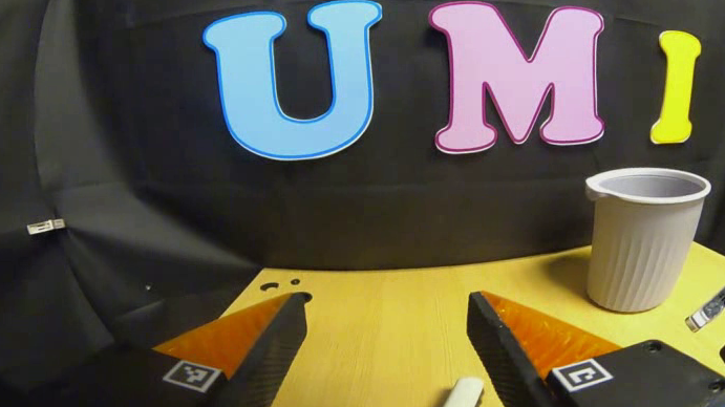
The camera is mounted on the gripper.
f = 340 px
The spot at (165, 172) — depth?
A. 0.60 m
B. 0.86 m
A
the depth at the spot at (385, 114)?
A. 1.01 m
B. 0.55 m
C. 0.16 m
D. 0.30 m
B
Which of these is closer to the viewer: the spot at (345, 390) or the spot at (447, 130)?
A. the spot at (345, 390)
B. the spot at (447, 130)
A
Can you measure the spot at (144, 90) to the spot at (627, 331)?
A. 1.00 m
B. 4.24 m
C. 2.06 m
A
From where this photo was taken, how far away is the spot at (144, 90)?
A. 0.97 m
B. 0.52 m
C. 0.28 m
D. 1.83 m
B
Tell me the distance from the viewpoint to the spot at (627, 331).
A. 0.69 m
B. 0.22 m
C. 0.39 m
C
How far is the spot at (551, 35) from me, looking through this camera?
A. 0.85 m
B. 0.44 m
C. 0.23 m
B
